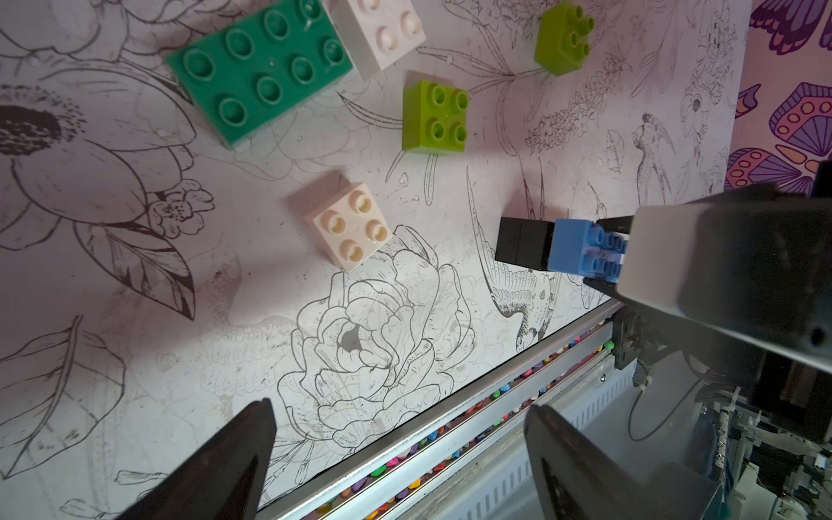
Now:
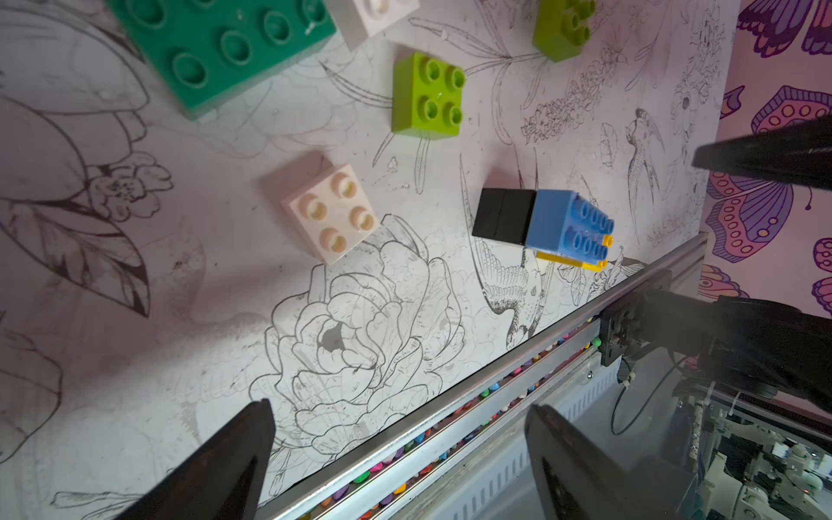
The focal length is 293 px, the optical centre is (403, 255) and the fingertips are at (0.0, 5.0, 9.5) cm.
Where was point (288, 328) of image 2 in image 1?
[311, 330]
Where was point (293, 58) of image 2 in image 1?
[315, 93]
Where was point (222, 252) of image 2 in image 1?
[255, 262]
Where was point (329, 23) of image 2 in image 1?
[346, 62]
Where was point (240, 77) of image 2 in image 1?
[272, 114]
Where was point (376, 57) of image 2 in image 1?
[387, 84]
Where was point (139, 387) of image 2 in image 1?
[186, 381]
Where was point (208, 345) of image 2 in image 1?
[243, 344]
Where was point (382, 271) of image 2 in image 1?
[395, 277]
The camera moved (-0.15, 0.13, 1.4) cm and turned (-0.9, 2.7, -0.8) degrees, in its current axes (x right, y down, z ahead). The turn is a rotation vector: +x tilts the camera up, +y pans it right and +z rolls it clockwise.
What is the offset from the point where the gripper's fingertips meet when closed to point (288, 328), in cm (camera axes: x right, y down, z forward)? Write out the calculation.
Same point in image 1: (311, 330)
Lens distortion: small
Corrected for the turn = (311, 330) rotated by (0.9, -2.7, 0.8) degrees = (295, 325)
Shift in x = 295 - 288 = 7 px, too small to triangulate
Depth by eye ≈ 14.5 cm
Right of the camera ≈ -5.7 cm
Down from the camera ≈ 3.4 cm
Offset = (right, down, depth) - fingertips = (-5.7, 3.4, 14.5) - (0.0, 5.0, 9.5) = (-5.7, -1.6, 5.0) cm
If I closed now, would that point be between the fingertips? no
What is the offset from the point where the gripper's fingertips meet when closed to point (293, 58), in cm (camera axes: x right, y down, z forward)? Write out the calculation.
Same point in image 1: (315, 93)
Lens distortion: small
Corrected for the turn = (315, 93) rotated by (0.9, -2.7, 0.8) degrees = (301, 83)
Shift in y = 83 - 58 = 25 px
Pixels from centre = 83 - 255 = -172 px
Depth = (focal length · move down - pixels from centre · move ahead) / shift = (293 · 0.13 - (-172) · 1.4) / 25 = (38.09 - (-240.8)) / 25 = 278.89 / 25 = 11.2 cm
Right of the camera ≈ -4.2 cm
Down from the camera ≈ -7.1 cm
Offset = (right, down, depth) - fingertips = (-4.2, -7.1, 11.2) - (0.0, 5.0, 9.5) = (-4.2, -12.1, 1.7) cm
If I closed now, would that point be between the fingertips? no
